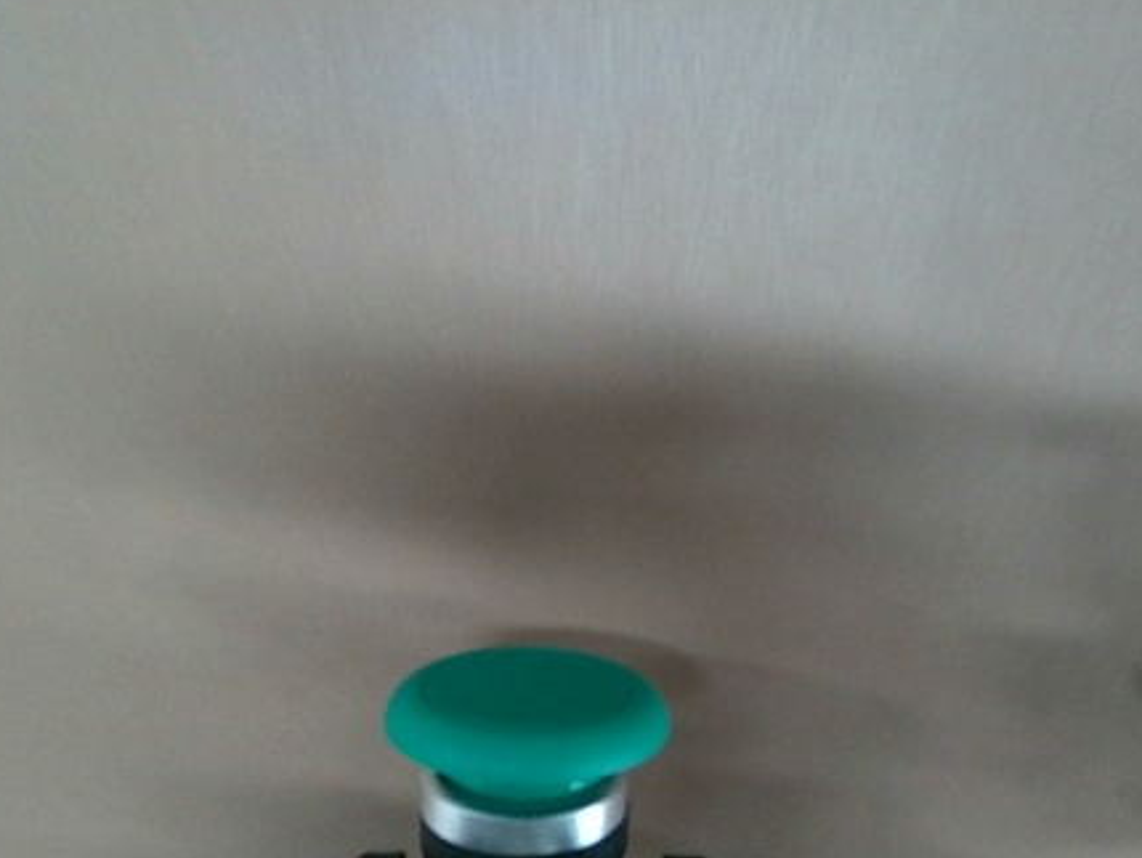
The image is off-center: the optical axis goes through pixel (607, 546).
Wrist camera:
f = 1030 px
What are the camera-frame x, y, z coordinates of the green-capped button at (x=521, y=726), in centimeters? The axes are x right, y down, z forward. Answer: (-1.2, 2.5, 14.3)
